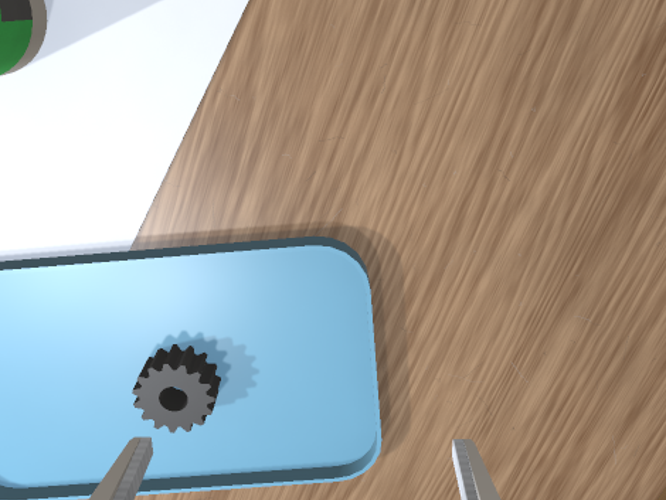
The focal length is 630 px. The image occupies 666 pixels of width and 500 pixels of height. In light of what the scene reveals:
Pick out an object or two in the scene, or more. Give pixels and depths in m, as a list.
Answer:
- tray [85, 342]: 0.347 m
- gear [173, 400]: 0.349 m

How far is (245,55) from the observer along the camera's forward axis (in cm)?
29.4

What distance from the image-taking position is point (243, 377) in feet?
1.165

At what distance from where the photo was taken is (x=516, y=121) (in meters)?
0.305

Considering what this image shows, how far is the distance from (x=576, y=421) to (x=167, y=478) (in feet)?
0.798

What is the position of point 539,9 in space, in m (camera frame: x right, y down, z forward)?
(0.095, -0.111, 0.286)

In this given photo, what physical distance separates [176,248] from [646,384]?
0.897ft

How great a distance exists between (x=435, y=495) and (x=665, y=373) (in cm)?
15.2

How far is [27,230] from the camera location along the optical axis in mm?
326

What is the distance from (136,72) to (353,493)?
0.273 meters

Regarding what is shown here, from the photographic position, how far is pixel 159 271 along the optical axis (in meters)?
0.331

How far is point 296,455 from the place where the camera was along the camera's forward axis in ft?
1.231

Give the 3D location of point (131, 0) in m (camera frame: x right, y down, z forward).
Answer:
(-0.092, -0.114, 0.283)

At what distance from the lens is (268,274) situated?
0.331 meters

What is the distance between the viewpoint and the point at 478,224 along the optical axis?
1.068 feet
